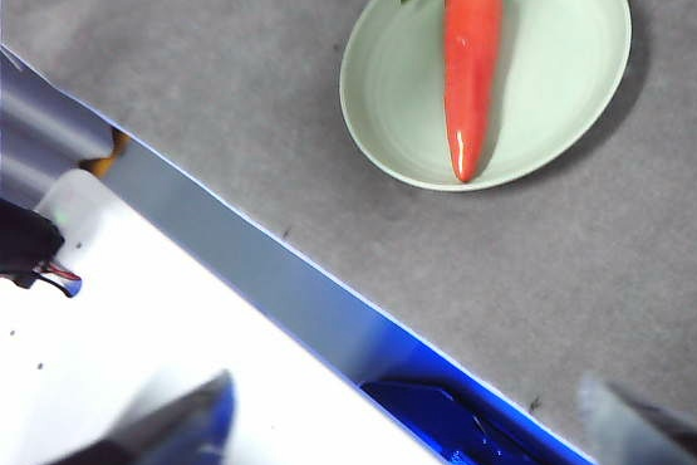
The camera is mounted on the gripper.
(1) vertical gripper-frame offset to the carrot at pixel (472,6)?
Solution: Up by 0.104m.
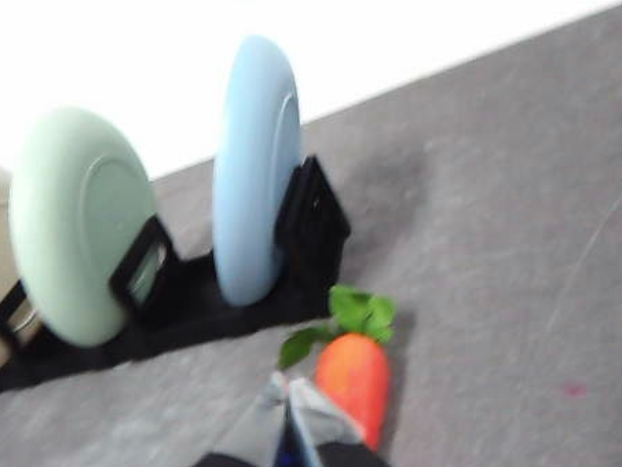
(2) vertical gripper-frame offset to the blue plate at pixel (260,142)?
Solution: Up by 0.011m.
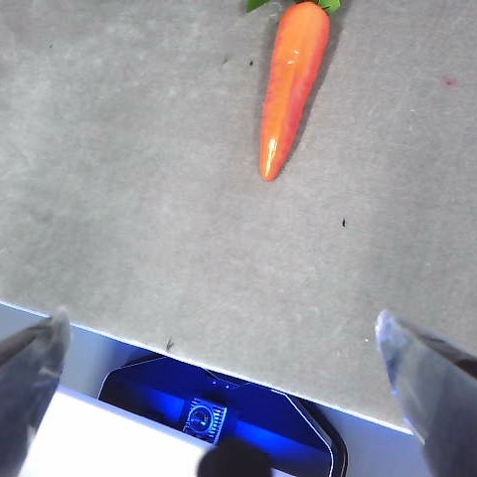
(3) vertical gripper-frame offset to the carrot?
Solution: Up by 0.099m.
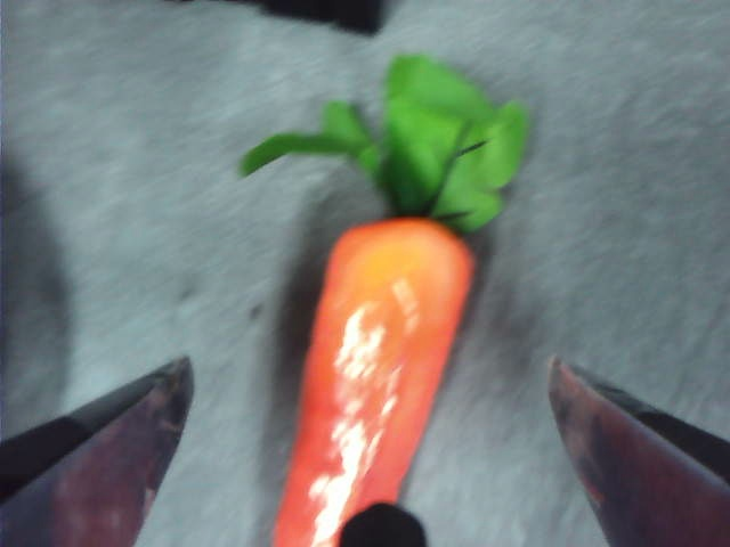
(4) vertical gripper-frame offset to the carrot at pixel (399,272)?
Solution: Up by 0.025m.
